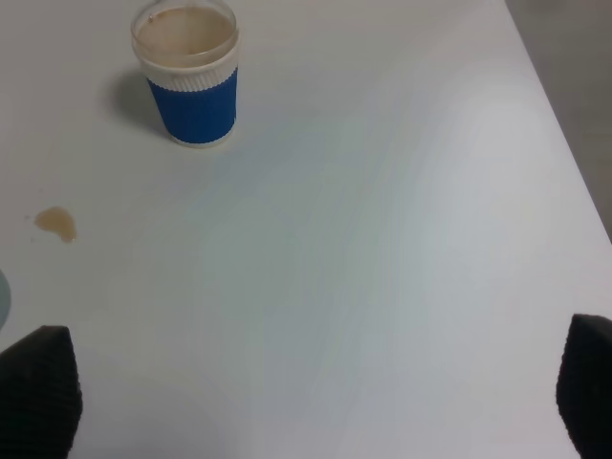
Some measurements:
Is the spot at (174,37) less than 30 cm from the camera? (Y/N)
N
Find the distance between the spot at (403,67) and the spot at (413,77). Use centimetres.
Estimated: 1.7 cm.
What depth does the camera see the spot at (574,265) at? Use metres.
That's 0.400 m.
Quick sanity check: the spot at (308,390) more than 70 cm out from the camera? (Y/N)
N
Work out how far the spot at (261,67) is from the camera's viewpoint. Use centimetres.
It's about 52.6 cm away.
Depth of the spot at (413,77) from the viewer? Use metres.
Estimated at 0.523 m.
